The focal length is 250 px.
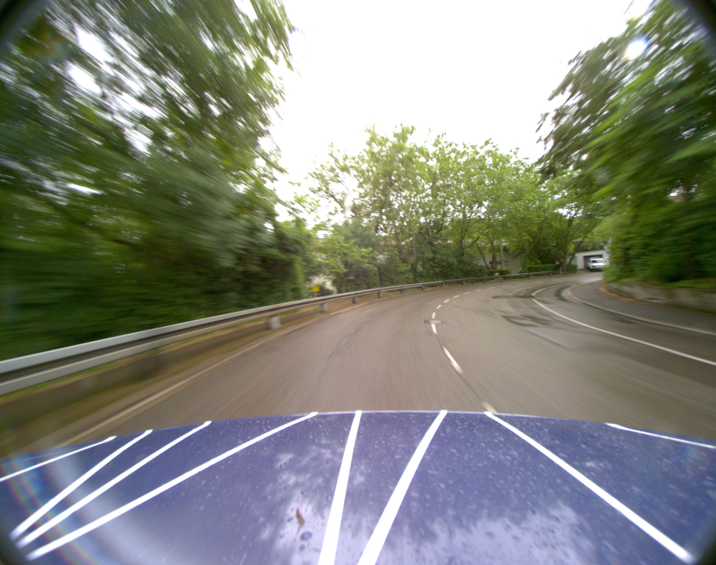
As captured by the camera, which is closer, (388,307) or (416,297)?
(388,307)

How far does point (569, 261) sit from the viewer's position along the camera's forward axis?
1786 inches

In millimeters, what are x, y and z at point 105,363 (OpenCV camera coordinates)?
(-3276, 1014, 3250)

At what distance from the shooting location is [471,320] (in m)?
9.57

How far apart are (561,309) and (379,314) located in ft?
26.0

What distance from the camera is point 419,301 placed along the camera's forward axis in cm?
1674

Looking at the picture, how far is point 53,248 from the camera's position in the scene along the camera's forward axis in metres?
4.93

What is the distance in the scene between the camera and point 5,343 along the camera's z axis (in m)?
4.43

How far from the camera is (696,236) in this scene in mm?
8213

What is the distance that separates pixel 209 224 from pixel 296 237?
6.13 metres

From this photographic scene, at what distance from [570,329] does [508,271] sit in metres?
32.5

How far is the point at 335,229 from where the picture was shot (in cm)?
2351

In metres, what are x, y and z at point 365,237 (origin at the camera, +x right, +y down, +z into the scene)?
(0.50, -3.98, 20.83)

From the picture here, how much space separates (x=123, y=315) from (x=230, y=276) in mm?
3576

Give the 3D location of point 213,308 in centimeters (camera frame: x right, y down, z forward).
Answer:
(-546, 87, 939)

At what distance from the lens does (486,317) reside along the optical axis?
10.0 m

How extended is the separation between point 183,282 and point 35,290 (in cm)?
356

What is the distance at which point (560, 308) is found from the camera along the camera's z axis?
1145 centimetres

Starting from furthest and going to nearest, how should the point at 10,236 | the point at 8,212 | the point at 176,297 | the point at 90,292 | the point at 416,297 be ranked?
the point at 416,297, the point at 176,297, the point at 90,292, the point at 10,236, the point at 8,212

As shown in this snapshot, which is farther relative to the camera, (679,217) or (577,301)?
(577,301)

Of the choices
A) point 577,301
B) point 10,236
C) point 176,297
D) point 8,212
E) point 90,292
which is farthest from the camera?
point 577,301

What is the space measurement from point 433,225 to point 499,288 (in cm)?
1185
